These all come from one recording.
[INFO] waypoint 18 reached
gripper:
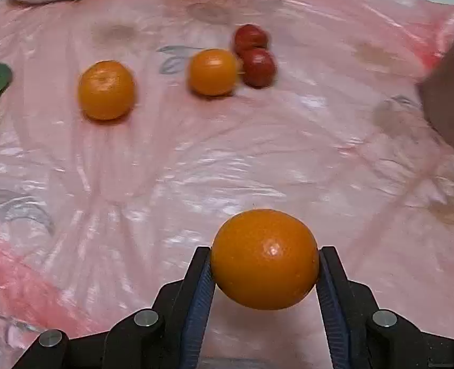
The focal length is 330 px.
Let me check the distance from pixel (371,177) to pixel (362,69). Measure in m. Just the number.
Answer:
0.152
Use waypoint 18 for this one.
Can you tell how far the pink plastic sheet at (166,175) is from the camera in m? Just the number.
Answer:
0.209
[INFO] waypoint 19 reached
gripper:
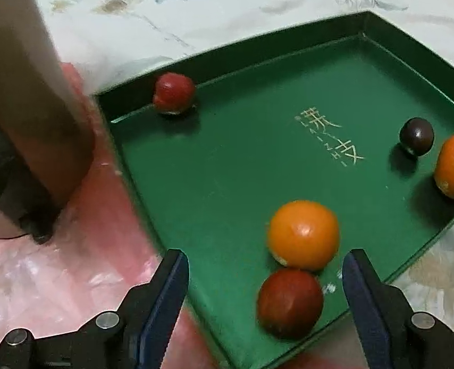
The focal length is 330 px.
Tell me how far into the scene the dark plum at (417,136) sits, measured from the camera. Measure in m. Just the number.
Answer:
0.199
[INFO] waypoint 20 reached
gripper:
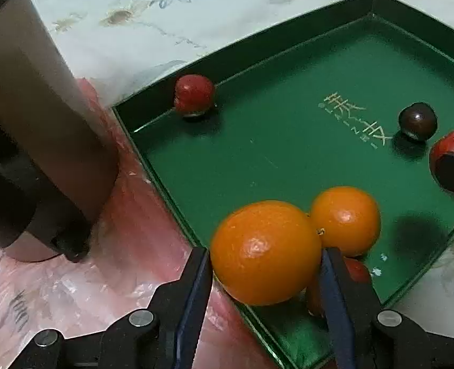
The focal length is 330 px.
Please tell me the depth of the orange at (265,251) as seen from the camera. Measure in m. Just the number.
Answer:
0.106
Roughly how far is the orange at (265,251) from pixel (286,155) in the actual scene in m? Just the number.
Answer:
0.122
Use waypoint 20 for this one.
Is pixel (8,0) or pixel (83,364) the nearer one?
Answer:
pixel (83,364)
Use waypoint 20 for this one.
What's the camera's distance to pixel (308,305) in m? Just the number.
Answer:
0.149
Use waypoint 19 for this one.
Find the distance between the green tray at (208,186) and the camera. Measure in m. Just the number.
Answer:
0.214
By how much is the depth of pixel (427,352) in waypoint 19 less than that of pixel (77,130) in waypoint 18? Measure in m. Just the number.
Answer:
0.160
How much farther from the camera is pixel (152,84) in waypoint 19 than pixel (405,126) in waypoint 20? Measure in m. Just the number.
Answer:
0.055
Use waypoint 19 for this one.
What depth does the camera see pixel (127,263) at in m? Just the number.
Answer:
0.179
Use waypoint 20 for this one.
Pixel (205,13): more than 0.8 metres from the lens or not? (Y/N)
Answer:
N
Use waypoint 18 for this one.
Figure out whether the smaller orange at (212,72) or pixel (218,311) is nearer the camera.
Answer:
pixel (218,311)
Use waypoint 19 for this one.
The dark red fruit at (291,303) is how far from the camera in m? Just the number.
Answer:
0.142
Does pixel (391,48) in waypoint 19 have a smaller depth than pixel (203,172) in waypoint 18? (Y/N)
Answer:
N
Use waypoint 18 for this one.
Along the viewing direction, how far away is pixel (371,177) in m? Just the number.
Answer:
0.226
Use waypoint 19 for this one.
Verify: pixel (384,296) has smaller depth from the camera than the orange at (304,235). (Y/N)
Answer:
Y
